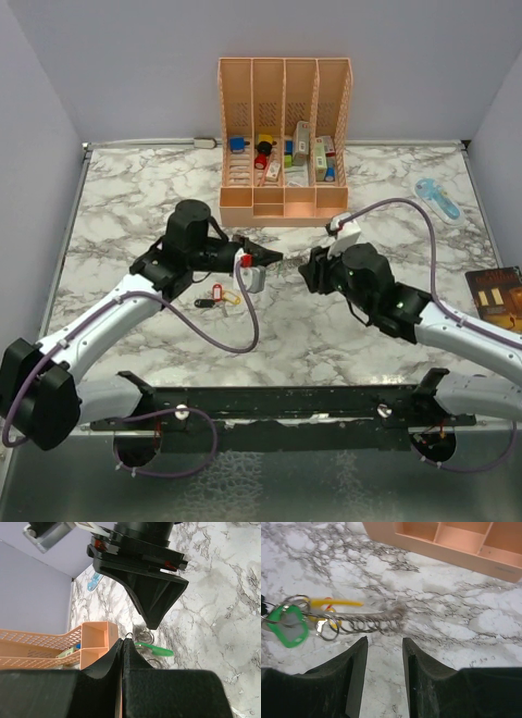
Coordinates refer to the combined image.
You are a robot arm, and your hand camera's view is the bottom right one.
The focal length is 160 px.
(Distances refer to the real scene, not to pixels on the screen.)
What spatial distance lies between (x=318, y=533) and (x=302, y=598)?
186 millimetres

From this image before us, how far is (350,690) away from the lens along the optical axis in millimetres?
83

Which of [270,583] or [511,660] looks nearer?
[511,660]

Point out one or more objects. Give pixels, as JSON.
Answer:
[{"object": "yellow band", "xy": [338, 603]}, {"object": "green-tagged key", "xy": [288, 628]}, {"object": "keyring", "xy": [371, 618]}]

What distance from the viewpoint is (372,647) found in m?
0.31

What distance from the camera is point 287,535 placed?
44.6 centimetres

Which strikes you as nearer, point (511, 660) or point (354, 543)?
point (511, 660)

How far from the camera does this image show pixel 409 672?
102 mm

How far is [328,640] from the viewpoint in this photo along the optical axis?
0.33m

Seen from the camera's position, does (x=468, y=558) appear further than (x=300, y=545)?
No

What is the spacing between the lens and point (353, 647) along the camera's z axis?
0.11 metres

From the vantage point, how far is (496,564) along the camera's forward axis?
0.880 feet

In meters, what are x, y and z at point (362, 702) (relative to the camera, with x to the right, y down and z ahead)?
(-0.053, 0.147, 0.285)

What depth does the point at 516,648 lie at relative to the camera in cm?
26.0

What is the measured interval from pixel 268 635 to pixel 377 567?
0.30 metres

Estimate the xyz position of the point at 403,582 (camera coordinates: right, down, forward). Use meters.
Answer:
(0.024, -0.079, 0.333)

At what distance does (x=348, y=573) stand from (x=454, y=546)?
232 mm

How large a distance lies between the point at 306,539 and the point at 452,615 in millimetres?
420
